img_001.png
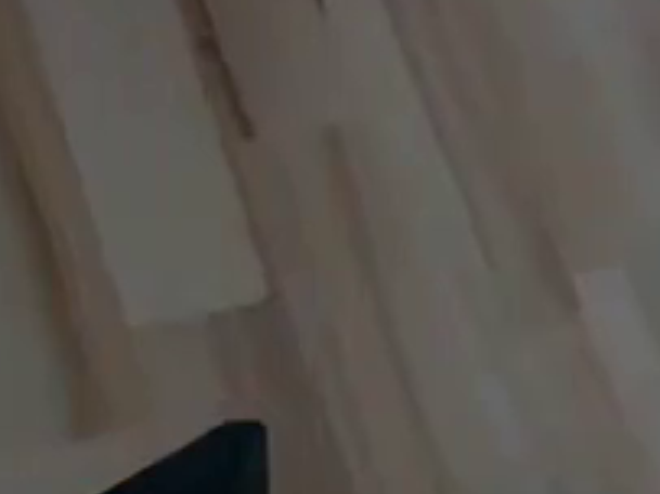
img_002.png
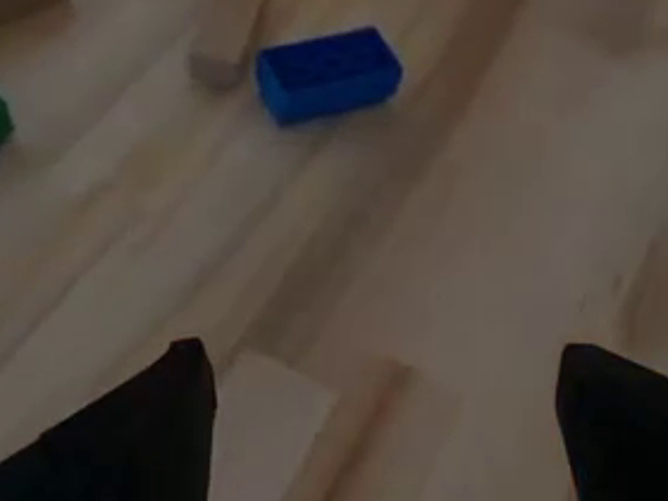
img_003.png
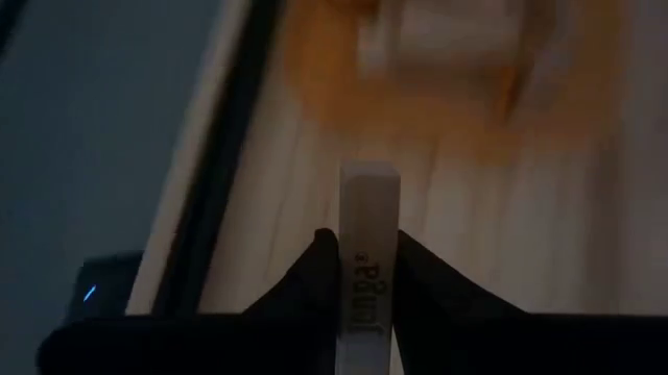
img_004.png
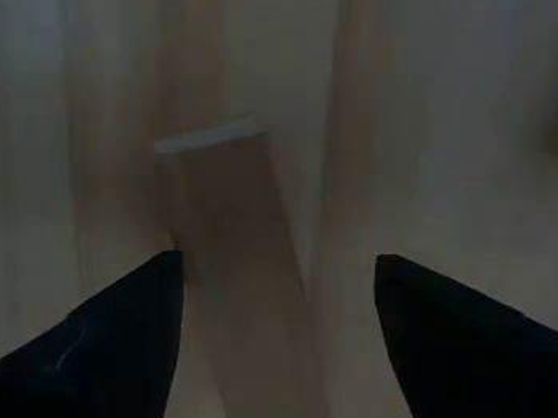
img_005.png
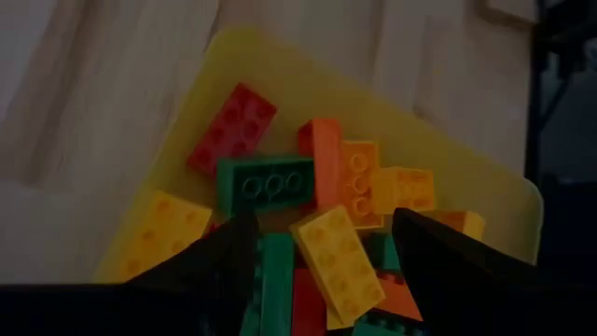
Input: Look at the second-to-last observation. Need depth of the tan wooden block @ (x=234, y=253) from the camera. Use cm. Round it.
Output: 12 centimeters.
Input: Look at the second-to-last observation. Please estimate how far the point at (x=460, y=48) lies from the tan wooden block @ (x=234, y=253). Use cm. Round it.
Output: 7 centimeters.
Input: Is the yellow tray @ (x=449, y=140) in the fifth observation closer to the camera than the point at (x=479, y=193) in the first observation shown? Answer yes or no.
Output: Yes.
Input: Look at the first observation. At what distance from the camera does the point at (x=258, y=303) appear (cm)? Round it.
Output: 31 centimeters.
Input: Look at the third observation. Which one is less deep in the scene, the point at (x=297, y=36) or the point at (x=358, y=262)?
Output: The point at (x=358, y=262).
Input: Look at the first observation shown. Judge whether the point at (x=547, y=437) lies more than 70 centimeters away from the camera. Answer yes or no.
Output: No.
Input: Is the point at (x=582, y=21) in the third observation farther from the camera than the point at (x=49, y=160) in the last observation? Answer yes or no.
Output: Yes.
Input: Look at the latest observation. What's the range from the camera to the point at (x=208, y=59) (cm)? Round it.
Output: 22 centimeters.
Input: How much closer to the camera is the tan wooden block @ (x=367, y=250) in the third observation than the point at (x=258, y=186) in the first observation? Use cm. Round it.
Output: 24 centimeters.
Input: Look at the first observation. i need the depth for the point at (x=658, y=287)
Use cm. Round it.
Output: 35 centimeters.
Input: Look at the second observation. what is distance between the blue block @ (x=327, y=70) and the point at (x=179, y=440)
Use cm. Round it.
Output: 30 centimeters.
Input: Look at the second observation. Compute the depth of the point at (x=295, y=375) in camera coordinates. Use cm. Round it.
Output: 30 centimeters.
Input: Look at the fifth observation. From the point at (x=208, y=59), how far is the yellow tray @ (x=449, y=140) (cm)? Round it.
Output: 23 centimeters.
